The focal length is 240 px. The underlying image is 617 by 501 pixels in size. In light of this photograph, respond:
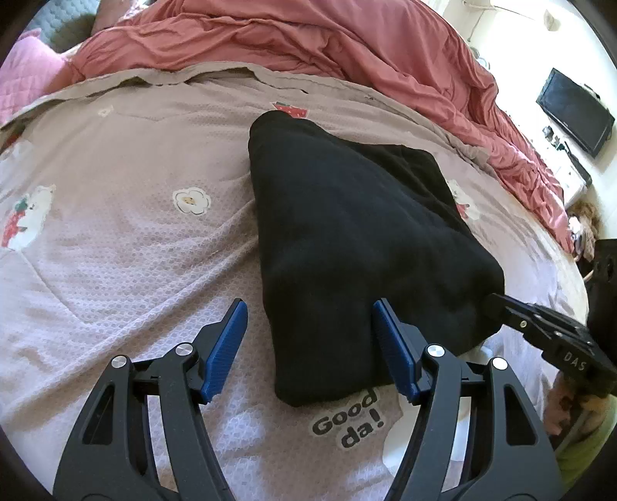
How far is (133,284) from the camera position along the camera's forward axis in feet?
0.406

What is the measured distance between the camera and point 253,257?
0.538ft

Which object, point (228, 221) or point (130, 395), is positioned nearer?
point (130, 395)

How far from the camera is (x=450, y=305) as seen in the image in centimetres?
13.5

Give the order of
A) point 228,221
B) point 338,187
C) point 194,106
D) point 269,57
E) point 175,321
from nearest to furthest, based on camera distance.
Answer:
point 175,321 < point 338,187 < point 228,221 < point 194,106 < point 269,57

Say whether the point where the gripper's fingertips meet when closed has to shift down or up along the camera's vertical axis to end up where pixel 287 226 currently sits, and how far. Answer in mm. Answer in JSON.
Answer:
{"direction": "up", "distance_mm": 45}

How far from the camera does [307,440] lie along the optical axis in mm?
98

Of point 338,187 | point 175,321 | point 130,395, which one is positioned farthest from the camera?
point 338,187

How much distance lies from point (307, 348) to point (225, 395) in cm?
5.7

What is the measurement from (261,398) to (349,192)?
0.131m

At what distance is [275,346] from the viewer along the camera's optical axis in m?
0.104

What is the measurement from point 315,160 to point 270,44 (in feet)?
1.490

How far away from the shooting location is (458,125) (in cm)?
47.5

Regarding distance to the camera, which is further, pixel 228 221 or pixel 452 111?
pixel 452 111

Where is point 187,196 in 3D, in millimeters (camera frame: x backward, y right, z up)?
(-182, -103, 42)

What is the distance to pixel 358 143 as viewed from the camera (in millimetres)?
220

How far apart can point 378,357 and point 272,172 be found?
130mm

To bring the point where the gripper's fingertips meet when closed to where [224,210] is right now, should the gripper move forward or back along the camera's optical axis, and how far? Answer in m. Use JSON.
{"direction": "forward", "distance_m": 0.054}

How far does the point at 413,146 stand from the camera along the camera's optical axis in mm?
390

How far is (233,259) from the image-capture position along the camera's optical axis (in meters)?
0.156

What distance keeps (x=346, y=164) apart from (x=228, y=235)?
3.97 inches

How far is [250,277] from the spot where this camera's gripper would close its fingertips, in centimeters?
4.7

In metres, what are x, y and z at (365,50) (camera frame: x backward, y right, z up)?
(-0.409, 0.137, 0.464)

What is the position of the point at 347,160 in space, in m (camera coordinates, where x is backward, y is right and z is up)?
(-0.171, 0.030, 0.065)

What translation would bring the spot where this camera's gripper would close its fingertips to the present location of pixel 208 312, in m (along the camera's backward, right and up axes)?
(0.000, -0.060, -0.006)

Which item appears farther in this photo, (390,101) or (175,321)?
(390,101)

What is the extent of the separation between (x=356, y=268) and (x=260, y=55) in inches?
21.11
